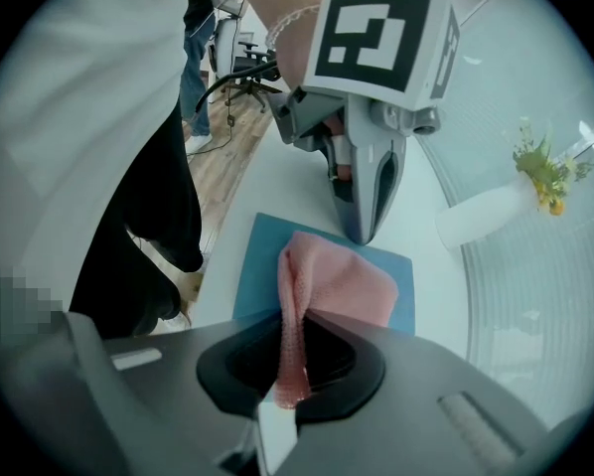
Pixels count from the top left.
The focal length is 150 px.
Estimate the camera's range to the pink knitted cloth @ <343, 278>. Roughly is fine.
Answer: ~5 in.
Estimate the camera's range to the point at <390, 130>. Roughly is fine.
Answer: ~3 in.
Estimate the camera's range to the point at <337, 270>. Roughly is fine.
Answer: ~5 in.
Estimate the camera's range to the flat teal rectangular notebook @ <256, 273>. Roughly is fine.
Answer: ~5 in.
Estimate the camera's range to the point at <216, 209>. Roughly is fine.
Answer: ~44 in.
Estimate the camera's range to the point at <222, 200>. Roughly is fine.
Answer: ~46 in.
